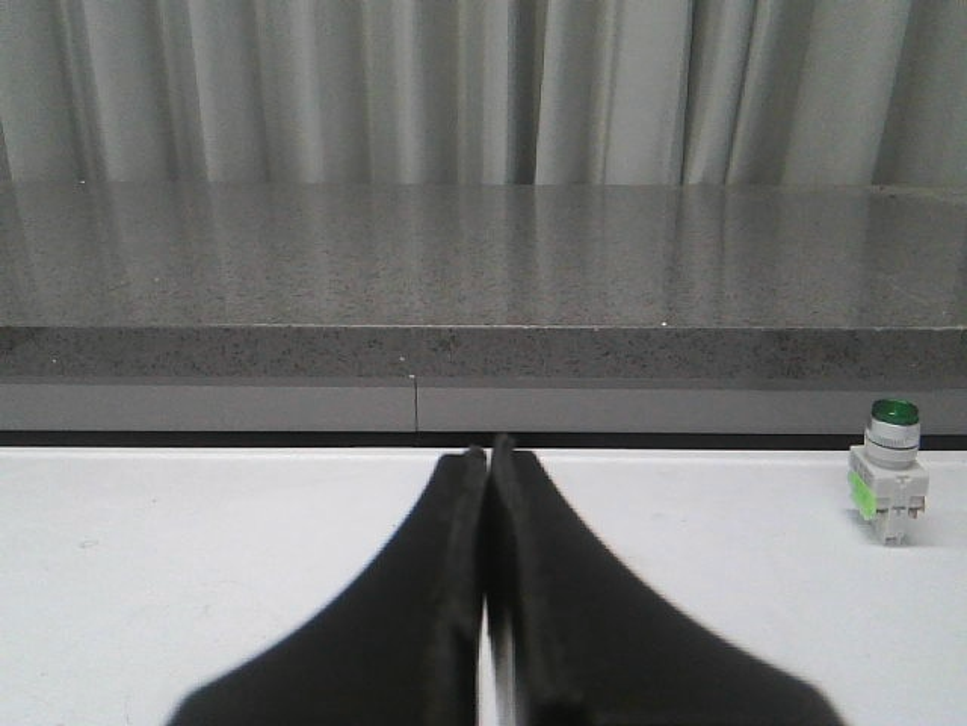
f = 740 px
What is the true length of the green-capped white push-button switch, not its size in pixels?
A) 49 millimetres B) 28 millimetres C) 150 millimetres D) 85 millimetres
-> D
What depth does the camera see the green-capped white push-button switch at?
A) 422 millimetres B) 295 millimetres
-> A
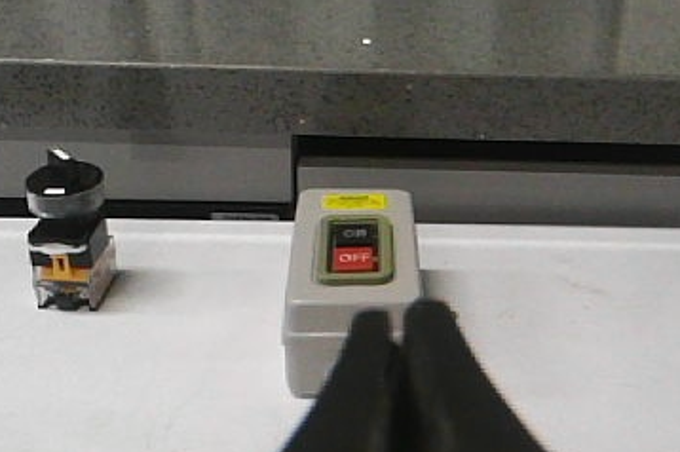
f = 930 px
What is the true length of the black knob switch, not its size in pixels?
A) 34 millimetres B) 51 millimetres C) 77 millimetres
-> C
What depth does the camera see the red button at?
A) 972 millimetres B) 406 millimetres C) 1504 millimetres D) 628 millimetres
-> B
